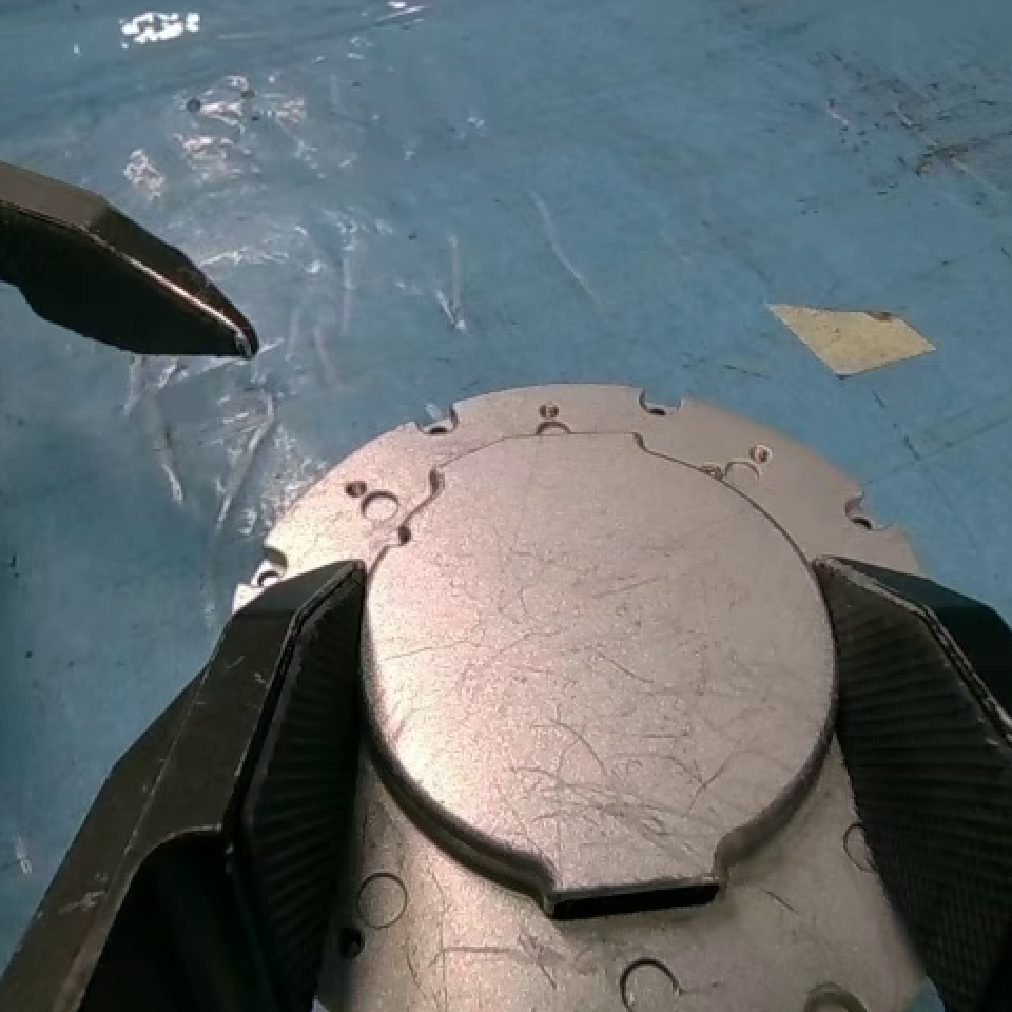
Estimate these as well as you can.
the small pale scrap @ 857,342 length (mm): 29
